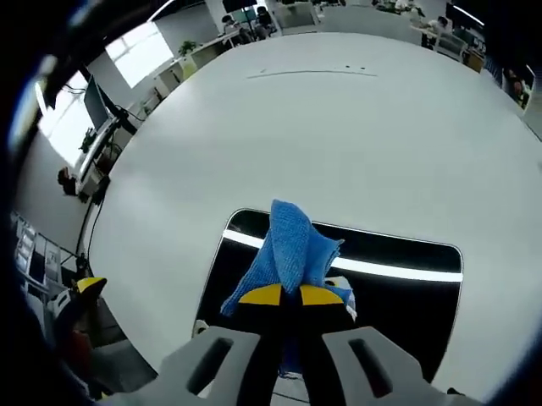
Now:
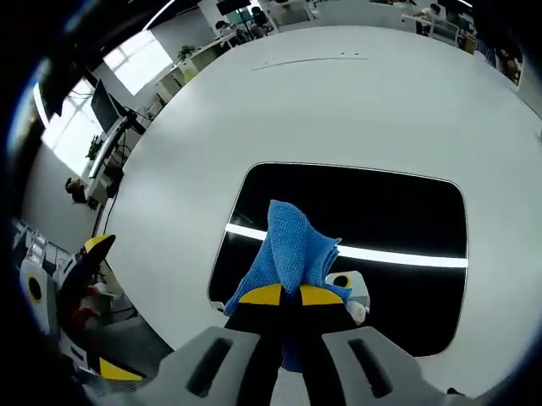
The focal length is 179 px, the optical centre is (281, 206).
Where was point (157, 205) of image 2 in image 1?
[140, 225]
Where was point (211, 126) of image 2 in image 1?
[198, 142]
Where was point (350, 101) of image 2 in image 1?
[349, 128]
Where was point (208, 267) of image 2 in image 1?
[190, 304]
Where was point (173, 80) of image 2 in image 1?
[171, 75]
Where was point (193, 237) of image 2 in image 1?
[175, 270]
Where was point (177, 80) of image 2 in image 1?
[176, 76]
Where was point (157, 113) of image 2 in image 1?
[152, 109]
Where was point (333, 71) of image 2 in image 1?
[333, 88]
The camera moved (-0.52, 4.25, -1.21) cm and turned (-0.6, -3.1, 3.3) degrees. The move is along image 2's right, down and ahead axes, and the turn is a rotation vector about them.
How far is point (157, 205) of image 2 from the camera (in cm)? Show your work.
Same point in image 1: (140, 225)
Lens distortion: too large to triangulate
Depth ≈ 24.5 cm
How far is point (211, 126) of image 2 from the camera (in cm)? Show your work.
Same point in image 1: (198, 142)
Lens distortion: too large to triangulate
Depth ≈ 28.7 cm
